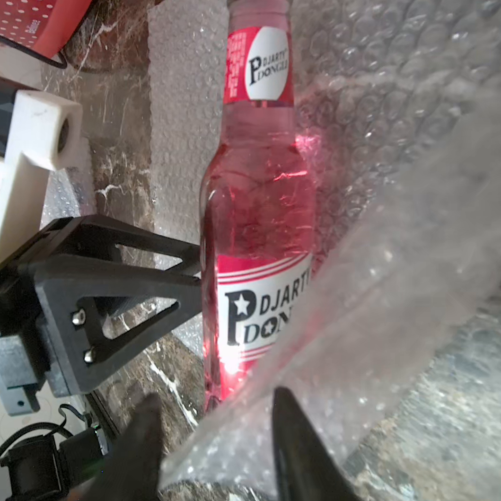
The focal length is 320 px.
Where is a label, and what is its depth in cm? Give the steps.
Location: (258, 63)
Endpoints: (226, 65), (290, 64)
Apparent size = √((290 - 226)² + (65 - 64)²) = 64 px
Real size ≈ 2.4 cm
Depth = focal length × real size / apparent size = 320 × 2.4 / 64 = 12.0 cm
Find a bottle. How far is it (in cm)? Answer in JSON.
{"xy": [258, 190], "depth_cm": 12.3}
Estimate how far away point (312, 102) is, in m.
0.15
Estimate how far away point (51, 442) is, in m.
0.48
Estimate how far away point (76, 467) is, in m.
0.47
